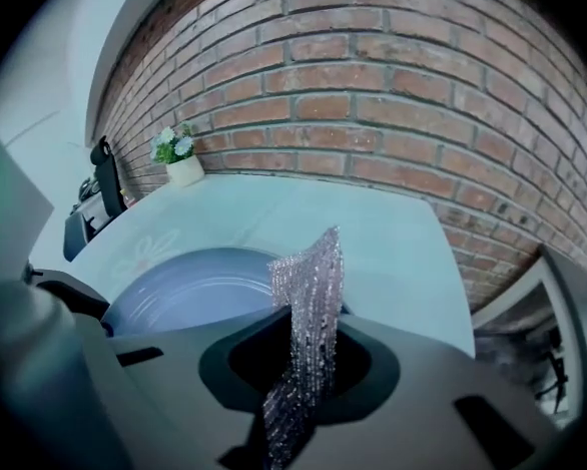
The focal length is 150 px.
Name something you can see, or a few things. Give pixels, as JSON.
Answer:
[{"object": "scrubber", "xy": [310, 283]}]

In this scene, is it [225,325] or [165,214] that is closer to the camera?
[225,325]

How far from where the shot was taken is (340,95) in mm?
210

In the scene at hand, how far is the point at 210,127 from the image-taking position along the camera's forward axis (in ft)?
1.149

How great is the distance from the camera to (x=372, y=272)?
0.147 m

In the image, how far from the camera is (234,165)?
407 mm

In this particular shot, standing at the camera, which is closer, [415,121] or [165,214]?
[415,121]

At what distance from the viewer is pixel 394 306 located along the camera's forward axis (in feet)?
0.380

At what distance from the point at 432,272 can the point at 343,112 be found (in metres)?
0.297

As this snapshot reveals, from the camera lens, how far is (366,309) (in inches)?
4.69

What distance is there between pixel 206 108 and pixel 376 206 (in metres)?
0.487

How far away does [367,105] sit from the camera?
20.4 centimetres

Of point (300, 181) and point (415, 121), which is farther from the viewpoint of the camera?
point (300, 181)

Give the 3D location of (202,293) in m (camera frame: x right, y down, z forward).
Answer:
(-0.095, 0.060, 0.141)

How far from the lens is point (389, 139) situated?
0.225m

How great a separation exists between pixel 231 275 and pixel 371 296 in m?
0.139

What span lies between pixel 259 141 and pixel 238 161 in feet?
0.314

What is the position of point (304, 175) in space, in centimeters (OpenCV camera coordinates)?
(2.4, -14.1, 34.8)
